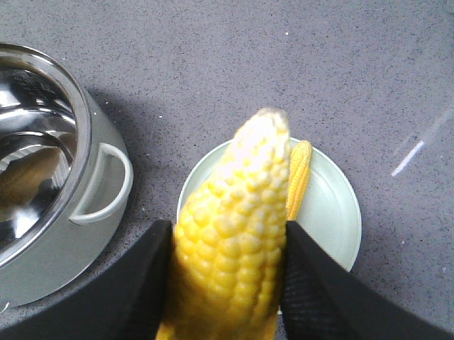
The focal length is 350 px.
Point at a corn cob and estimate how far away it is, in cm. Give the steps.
Location: (224, 283)
Edges: (179, 219), (284, 232)
Size in pixels = sqrt((284 - 179)**2 + (232 - 219)**2) = 106 px
Real size ~ 3.2 cm
Distance from the camera = focal length * real size / size in pixels = 350 * 3.2 / 106 = 10.6 cm
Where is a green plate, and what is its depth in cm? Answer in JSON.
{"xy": [330, 215], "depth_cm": 37.8}
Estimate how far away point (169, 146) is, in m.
0.440
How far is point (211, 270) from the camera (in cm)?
9.8
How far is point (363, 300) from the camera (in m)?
0.074
